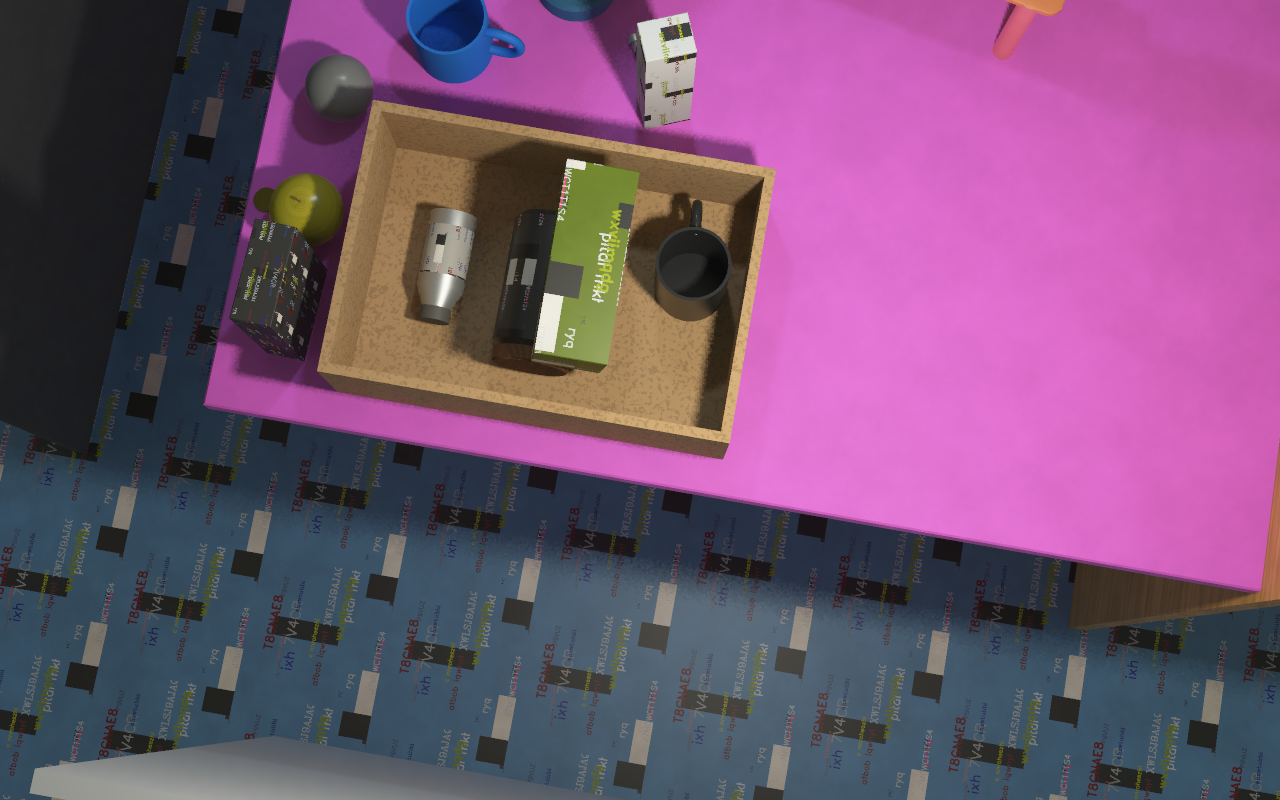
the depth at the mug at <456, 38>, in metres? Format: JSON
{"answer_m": 1.84}
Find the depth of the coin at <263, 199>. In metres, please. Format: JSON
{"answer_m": 1.81}
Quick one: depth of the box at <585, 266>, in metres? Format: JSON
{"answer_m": 1.63}
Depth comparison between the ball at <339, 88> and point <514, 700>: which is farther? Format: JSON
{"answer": "point <514, 700>"}
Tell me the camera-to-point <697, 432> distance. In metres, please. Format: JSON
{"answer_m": 1.66}
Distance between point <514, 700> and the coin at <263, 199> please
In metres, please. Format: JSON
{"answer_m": 0.95}
